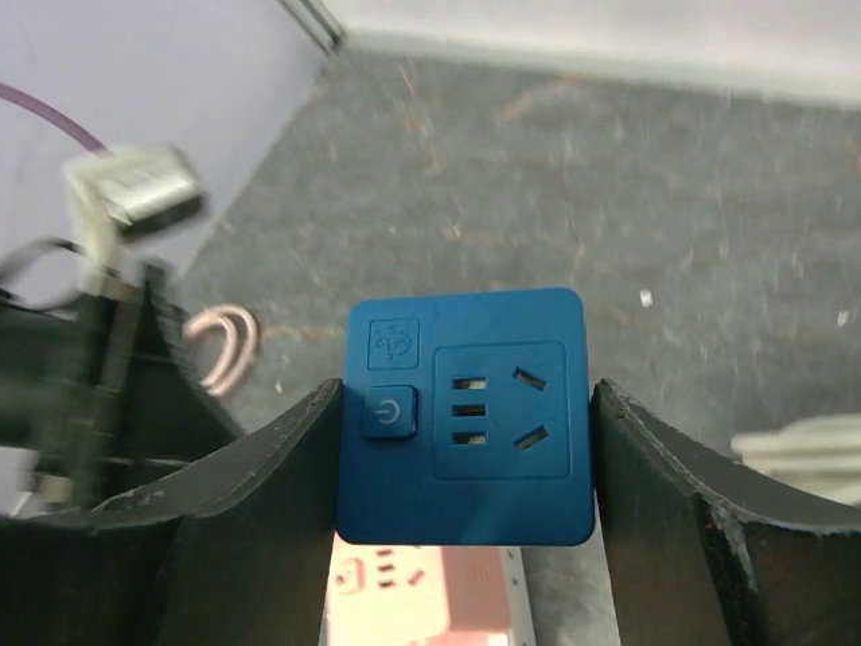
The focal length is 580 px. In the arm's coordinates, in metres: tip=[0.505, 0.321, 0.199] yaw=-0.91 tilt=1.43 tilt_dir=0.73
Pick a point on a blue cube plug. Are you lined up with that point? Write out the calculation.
Blue cube plug: at (464, 434)
Spot straight below the gripper: (469, 390)
Gap right in the picture ≈ 0.006 m
Gap up in the picture ≈ -0.017 m
Picture right, in the arm's axes = (cos(yaw), sin(yaw)) = (cos(-0.91), sin(-0.91)) = (0.614, -0.790)
Picture up, in the arm's axes = (-sin(yaw), cos(yaw)) = (0.790, 0.614)
Move = gap right × picture right + gap up × picture up = 0.006 × (0.614, -0.790) + (-0.017) × (0.790, 0.614) = (-0.010, -0.015) m
Target = tip + move = (0.505, 0.321) + (-0.010, -0.015) = (0.495, 0.306) m
Length of the move = √((-0.010)² + (-0.015)²) = 0.018 m
Lined up (within 0.02 m)? 0.018 < 0.02, so yes
